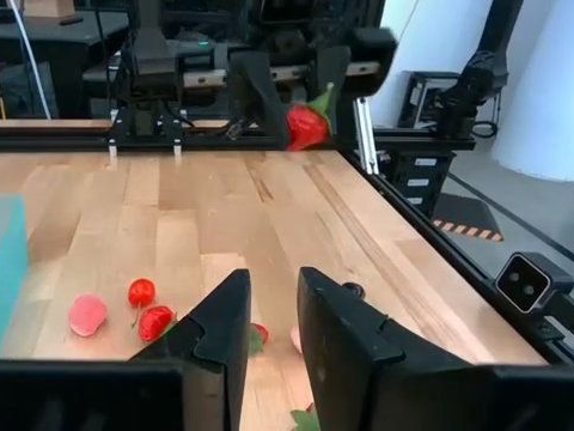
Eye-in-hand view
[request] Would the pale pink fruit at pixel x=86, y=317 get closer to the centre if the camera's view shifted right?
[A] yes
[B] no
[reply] B
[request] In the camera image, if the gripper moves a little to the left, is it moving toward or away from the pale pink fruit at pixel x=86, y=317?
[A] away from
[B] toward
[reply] B
